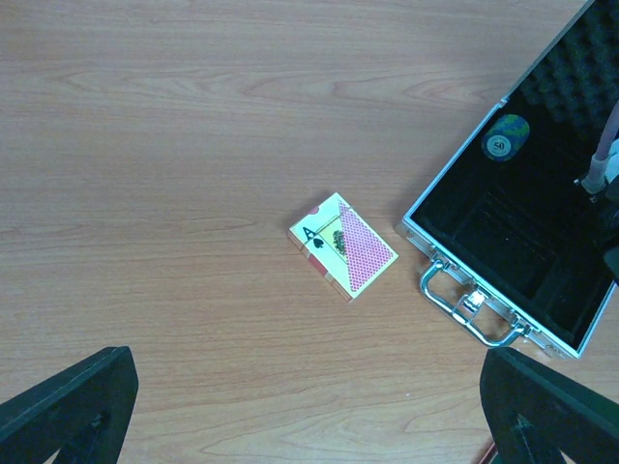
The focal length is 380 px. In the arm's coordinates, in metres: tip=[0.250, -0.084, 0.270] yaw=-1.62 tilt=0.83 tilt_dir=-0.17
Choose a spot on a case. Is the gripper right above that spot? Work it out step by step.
Case: at (506, 221)
Spot straight below the gripper: (268, 383)
Offset right in the picture: about 0.249 m
Offset up in the picture: about 0.163 m
Picture right, in the arm's axes = (cos(yaw), sin(yaw)) = (cos(-1.62), sin(-1.62)) = (-0.049, -0.999)
Picture up, in the arm's axes = (-sin(yaw), cos(yaw)) = (0.999, -0.049)
Move = offset right * picture right + offset up * picture up = 0.249 * (-0.049, -0.999) + 0.163 * (0.999, -0.049) = (0.151, -0.257) m
Goal = tip + move = (0.250, -0.084) + (0.151, -0.257) = (0.401, -0.341) m
Distance to move = sqrt(0.151^2 + (-0.257)^2) = 0.298 m
Lined up (within 0.02 m)? 0.298 >= 0.02, so no
